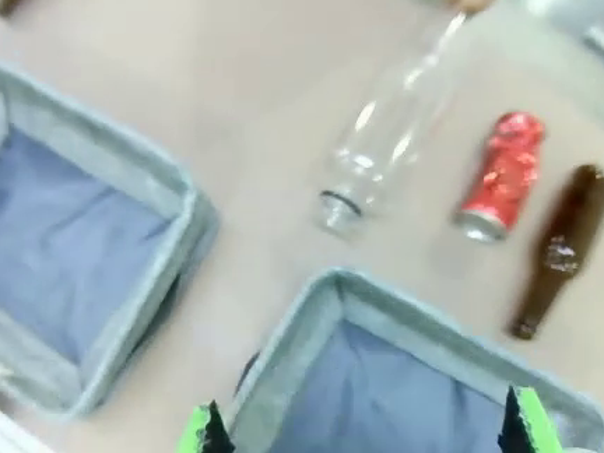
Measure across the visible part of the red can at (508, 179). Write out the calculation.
Actual size ≈ 5.4 cm
Endpoints: (479, 167), (531, 189)
Size in the image = √((531 - 479)² + (189 - 167)²) = 56 px
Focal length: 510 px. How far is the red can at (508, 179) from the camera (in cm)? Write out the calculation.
Depth = focal length · actual size / size in the image = 510 · 5.4 / 56 = 49.2 cm
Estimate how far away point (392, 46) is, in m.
0.50
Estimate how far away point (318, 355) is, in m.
0.44
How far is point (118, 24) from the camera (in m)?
0.46
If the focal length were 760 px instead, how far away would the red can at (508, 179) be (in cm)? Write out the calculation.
Depth = focal length · actual size / size in the image = 760 · 5.4 / 56 = 73.3 cm
